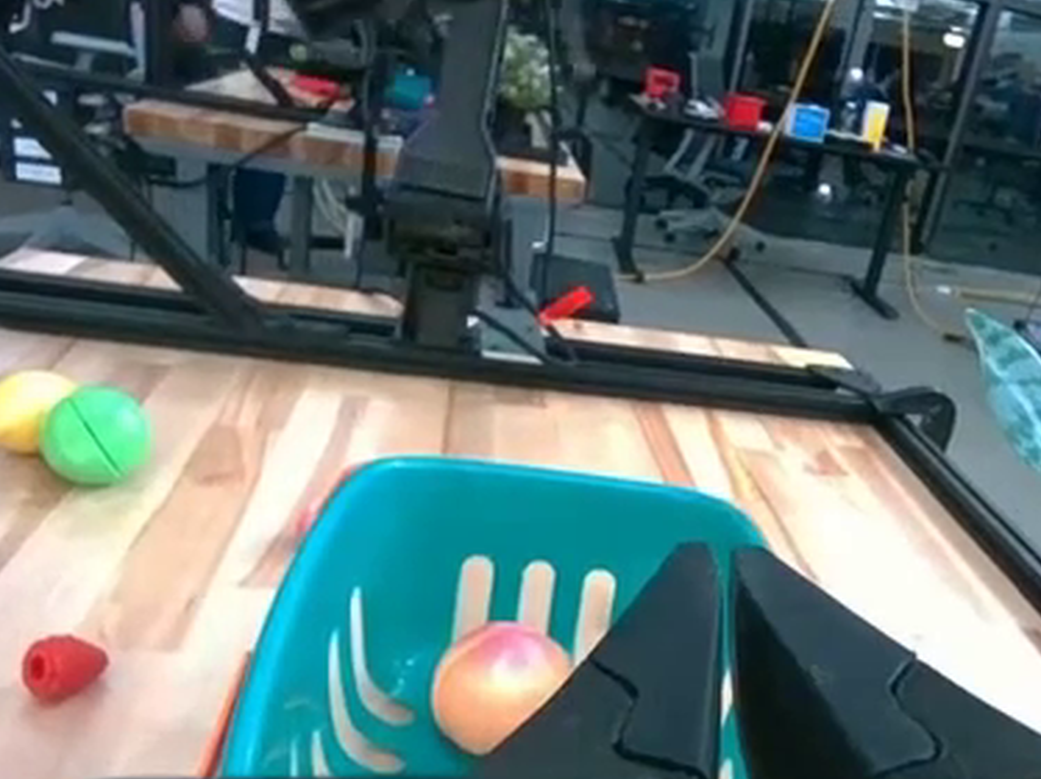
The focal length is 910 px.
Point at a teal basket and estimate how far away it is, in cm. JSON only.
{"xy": [455, 543], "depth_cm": 45.9}
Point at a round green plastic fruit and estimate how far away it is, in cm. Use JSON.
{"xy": [96, 427], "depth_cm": 56.0}
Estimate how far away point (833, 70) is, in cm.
390.2
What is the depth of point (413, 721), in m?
0.42
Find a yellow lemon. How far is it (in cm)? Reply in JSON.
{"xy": [23, 399], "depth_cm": 56.4}
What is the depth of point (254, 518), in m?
0.58
